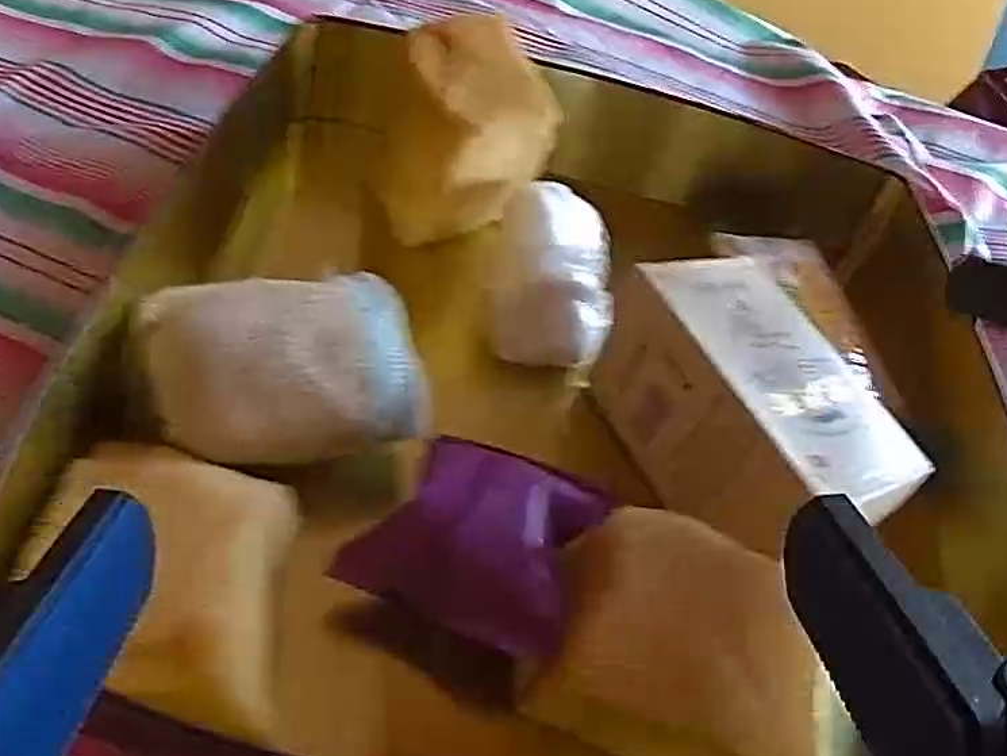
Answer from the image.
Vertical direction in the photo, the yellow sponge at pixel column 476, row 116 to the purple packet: down.
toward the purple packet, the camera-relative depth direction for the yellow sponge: closer
